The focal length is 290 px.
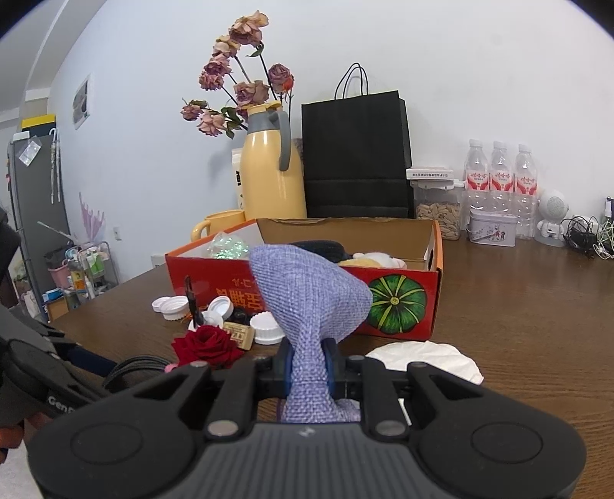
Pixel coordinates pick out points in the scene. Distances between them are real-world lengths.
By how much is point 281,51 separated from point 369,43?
0.905 ft

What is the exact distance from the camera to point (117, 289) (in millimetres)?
456

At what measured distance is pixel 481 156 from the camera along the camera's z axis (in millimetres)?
534

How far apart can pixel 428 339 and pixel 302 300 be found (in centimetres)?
16.7

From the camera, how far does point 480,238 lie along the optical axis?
0.51 meters

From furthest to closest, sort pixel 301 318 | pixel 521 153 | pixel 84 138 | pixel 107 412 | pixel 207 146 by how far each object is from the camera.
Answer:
pixel 84 138
pixel 207 146
pixel 521 153
pixel 301 318
pixel 107 412

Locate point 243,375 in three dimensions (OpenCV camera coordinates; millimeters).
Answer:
(-19, 30, 81)

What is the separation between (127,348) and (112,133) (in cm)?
155.8

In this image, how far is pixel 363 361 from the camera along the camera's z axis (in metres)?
0.10

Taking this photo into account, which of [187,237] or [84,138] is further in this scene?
[84,138]

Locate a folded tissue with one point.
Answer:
(426, 359)

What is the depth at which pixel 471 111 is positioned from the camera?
0.52 metres

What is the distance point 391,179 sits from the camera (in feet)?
1.90

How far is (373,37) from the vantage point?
543 millimetres

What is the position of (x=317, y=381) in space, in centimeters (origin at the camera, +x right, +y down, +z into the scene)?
(0.4, 3.7, 9.6)

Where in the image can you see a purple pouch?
[311, 292]

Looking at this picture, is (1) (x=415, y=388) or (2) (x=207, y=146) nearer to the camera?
(1) (x=415, y=388)

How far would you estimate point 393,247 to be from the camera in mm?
449

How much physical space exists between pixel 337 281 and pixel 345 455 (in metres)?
0.10

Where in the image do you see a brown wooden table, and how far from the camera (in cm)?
[537, 307], 26.5 cm
